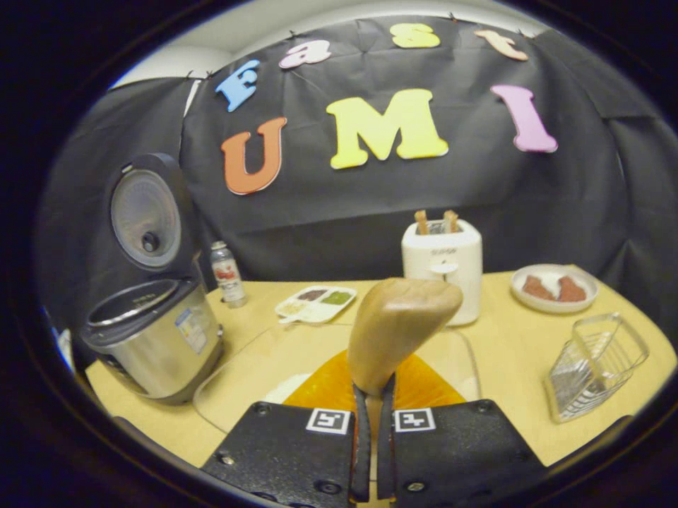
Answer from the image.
Quick one: depth of the white toaster at pixel [442, 257]?
1) 61.0 cm
2) 30.6 cm
2

Quick one: depth of the small bottle at pixel [225, 271]?
1) 224.3 cm
2) 109.4 cm
3) 53.4 cm
3

Quick one: depth of pixel [550, 199]?
1) 45.2 cm
2) 78.8 cm
1

Quick one: depth of the seasoning tray at pixel [315, 304]?
1) 25.6 cm
2) 51.6 cm
2

Quick one: depth of pixel [383, 377]?
1) 17.6 cm
2) 9.0 cm
3) 34.5 cm
2

Quick one: depth of pixel [470, 407]?
1) 5.7 cm
2) 11.8 cm
1

Say how far the small bottle at pixel [225, 271] is from the seasoning tray at pixel [315, 304].
1) 40.7 cm
2) 25.1 cm
3) 15.5 cm
2

I need to know: is pixel [471, 295] nearer the camera than pixel [284, 137] is?
1) Yes
2) No
1

